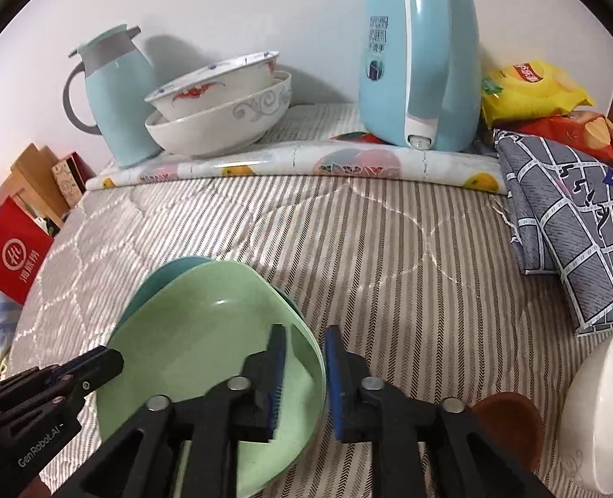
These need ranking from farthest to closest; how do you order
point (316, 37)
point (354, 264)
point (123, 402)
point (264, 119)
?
point (316, 37)
point (264, 119)
point (354, 264)
point (123, 402)

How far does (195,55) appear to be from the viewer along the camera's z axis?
321mm

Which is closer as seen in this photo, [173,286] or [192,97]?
[173,286]

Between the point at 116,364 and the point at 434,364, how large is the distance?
0.208 meters

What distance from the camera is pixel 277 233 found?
221mm

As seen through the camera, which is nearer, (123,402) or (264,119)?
(123,402)

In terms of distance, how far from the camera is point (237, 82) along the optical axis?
8.95 inches

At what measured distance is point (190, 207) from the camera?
0.863ft

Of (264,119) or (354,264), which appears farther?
(264,119)

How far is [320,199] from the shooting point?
0.237m

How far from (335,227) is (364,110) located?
0.512ft

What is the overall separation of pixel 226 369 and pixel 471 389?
5.98 inches

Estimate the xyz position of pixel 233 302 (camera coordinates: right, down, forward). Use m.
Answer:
(-0.043, 0.031, 0.151)

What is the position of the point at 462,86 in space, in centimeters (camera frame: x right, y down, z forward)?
(14.8, -15.8, 18.6)

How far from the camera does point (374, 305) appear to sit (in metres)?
0.172

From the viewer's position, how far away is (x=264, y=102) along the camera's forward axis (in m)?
0.241

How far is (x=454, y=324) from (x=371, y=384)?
11.4cm

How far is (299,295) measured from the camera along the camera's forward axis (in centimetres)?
18.6

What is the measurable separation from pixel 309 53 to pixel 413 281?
0.344 m

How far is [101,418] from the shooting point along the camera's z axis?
102 millimetres

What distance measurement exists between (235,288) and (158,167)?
24.1 cm

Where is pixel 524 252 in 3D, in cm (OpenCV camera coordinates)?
(17.6, -0.1, 16.1)

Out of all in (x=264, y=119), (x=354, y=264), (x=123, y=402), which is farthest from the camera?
(x=264, y=119)
